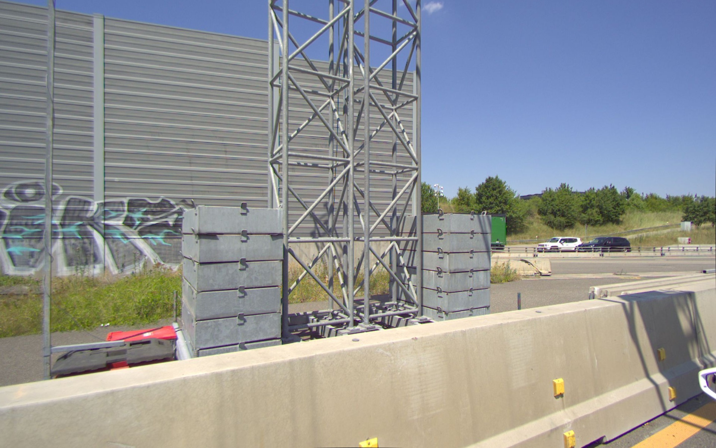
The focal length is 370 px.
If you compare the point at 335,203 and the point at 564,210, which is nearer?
the point at 335,203

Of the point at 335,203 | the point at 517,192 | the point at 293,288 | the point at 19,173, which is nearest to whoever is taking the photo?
the point at 335,203

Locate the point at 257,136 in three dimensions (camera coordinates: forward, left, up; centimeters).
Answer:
(953, 268, 225)

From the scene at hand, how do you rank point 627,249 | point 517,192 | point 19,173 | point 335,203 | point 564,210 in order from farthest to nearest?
point 564,210 → point 517,192 → point 627,249 → point 19,173 → point 335,203

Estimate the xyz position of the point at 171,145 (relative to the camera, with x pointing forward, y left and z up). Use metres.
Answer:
(8.99, 4.62, 1.92)

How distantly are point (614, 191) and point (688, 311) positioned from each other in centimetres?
8778

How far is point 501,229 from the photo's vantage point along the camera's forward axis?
39943 millimetres

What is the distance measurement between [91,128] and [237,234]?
25.1 feet

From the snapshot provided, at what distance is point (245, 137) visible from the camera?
9434 mm

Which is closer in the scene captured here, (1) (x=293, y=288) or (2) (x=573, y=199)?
(1) (x=293, y=288)

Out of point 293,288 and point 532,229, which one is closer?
point 293,288

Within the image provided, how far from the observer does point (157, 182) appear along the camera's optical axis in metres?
8.98

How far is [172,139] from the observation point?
8962mm

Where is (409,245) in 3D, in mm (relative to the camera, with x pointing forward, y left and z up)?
(5220, -690, -259)

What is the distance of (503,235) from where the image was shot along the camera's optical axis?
40.0 meters

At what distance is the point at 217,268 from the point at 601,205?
85.0 meters

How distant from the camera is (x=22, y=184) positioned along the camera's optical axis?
813 centimetres

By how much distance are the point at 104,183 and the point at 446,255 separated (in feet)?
27.0

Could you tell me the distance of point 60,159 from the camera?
8.34 m

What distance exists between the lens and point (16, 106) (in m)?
8.03

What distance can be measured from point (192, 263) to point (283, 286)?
4.39 m

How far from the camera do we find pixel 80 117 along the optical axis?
8.46 meters

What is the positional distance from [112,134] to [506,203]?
61.9 m
